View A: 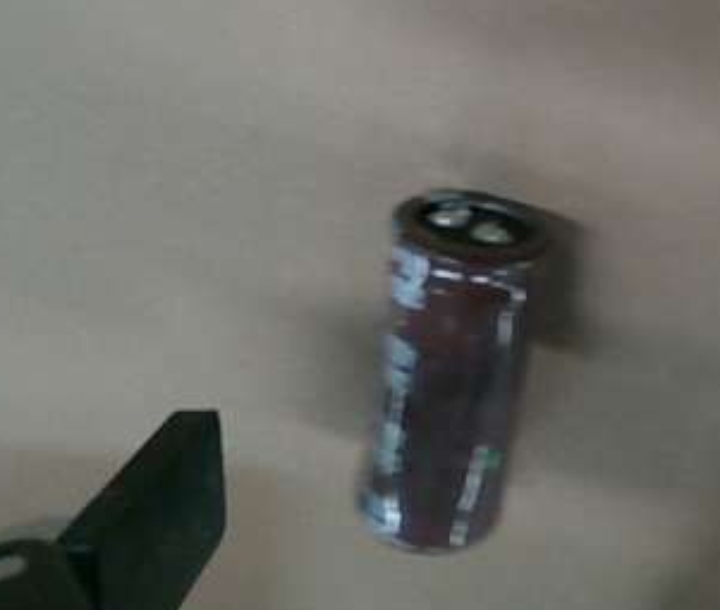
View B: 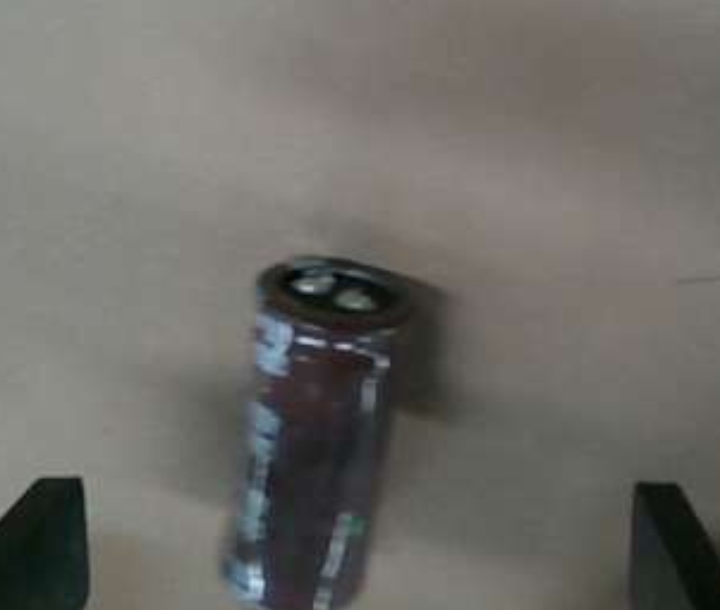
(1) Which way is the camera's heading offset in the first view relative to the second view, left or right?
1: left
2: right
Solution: 1
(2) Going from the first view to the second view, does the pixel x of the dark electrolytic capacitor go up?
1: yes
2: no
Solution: 2
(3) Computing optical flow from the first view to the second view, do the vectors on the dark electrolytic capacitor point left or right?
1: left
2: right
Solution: 1
